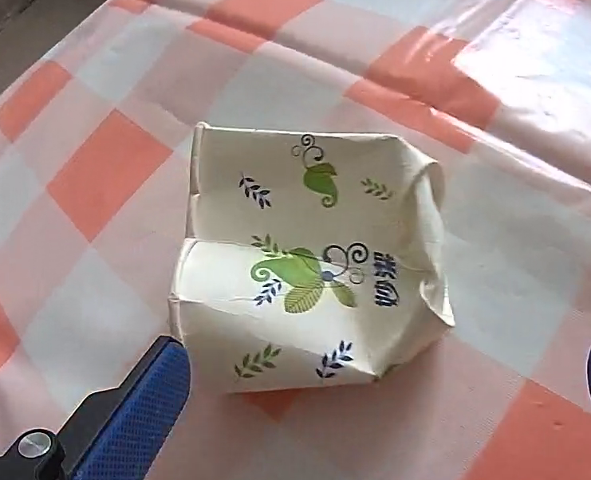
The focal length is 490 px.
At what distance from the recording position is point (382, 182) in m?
0.134

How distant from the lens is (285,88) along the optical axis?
0.204 m

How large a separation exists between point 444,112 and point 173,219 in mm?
114

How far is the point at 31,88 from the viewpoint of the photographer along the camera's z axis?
0.920ft

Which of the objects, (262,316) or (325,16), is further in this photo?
(325,16)

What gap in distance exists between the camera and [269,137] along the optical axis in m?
0.149

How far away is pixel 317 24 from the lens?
220 millimetres

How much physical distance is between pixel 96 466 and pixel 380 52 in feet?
0.610

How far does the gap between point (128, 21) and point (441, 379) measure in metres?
0.271

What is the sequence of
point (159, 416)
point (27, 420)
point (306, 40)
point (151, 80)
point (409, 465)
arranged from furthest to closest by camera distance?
point (151, 80), point (306, 40), point (27, 420), point (409, 465), point (159, 416)

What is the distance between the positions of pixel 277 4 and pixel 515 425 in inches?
8.84

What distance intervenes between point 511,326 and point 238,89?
0.498ft

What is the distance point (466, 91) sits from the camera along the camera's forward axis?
0.176 m

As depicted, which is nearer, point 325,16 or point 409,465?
point 409,465

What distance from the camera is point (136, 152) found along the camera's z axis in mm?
220

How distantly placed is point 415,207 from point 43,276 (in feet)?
0.552

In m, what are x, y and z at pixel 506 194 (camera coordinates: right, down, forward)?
(0.071, -0.015, 0.154)

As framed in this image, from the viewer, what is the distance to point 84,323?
18.5 centimetres

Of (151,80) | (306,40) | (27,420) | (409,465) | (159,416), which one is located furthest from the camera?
(151,80)

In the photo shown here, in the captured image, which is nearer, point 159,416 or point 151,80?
point 159,416

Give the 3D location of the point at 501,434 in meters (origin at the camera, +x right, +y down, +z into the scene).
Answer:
(0.057, 0.058, 0.127)

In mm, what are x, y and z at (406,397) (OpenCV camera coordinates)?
(32, 48, 141)

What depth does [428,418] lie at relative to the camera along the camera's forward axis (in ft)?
0.446
